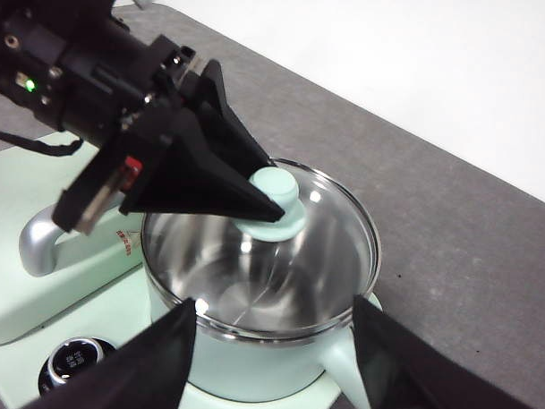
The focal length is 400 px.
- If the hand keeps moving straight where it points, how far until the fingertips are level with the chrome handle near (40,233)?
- About 14 cm.
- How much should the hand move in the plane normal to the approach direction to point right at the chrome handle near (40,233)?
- Left 16 cm / down 4 cm.
